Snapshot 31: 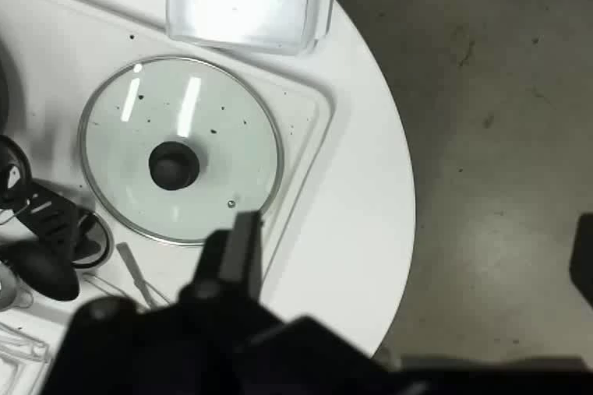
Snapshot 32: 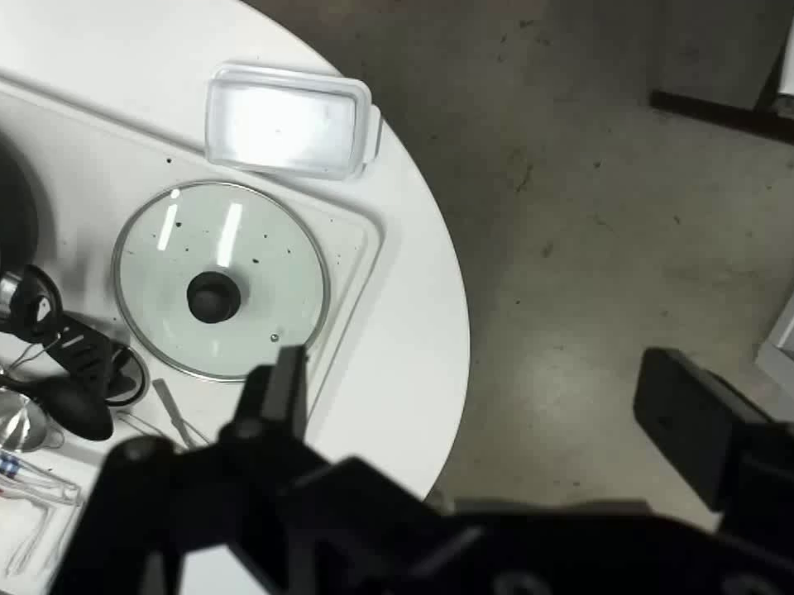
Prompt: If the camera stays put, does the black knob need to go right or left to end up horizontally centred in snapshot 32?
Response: right

